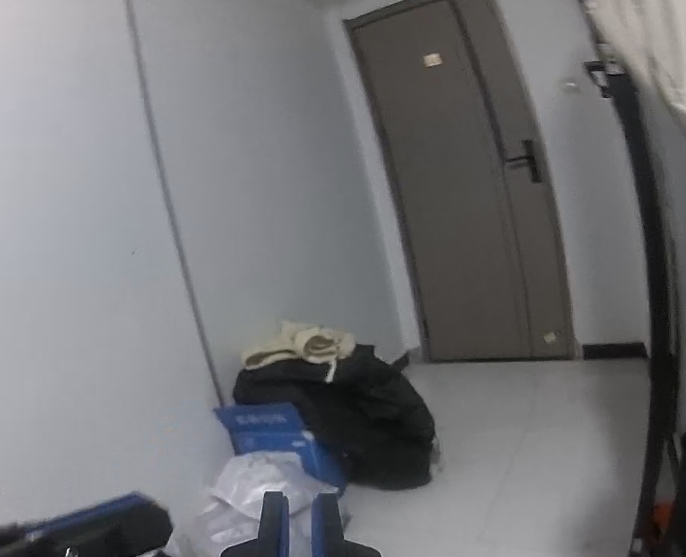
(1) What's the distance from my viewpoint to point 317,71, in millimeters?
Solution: It's about 2186 millimeters away.
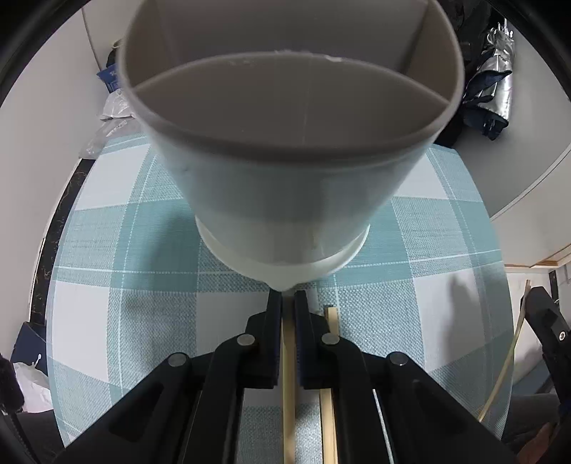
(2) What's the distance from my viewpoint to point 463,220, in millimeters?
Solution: It's about 170 millimeters away.
